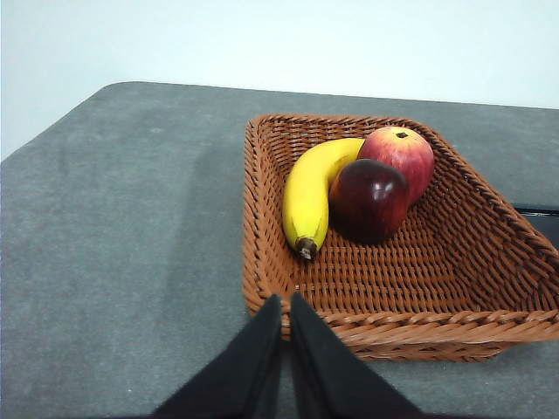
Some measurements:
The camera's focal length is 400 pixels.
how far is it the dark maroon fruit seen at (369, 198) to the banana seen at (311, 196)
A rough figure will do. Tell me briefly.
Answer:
Roughly 4 cm.
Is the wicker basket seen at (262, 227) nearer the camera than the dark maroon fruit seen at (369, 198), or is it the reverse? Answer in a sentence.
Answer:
The wicker basket is in front.
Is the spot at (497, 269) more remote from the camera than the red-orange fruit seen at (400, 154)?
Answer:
no
